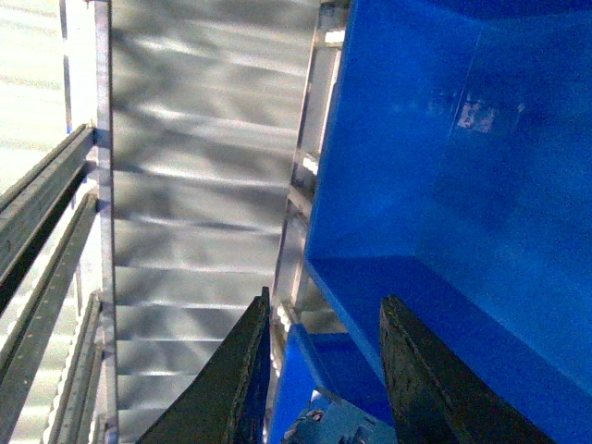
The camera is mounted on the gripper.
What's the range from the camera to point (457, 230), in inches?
approx. 18.4 inches

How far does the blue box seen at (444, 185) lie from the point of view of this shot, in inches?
approx. 19.3 inches

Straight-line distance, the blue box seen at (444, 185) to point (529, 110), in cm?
approx. 13.5 centimetres

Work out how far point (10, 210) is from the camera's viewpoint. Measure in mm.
approx. 418 millimetres

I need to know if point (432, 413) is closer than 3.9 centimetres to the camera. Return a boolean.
false

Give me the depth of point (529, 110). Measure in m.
approx. 0.385 metres

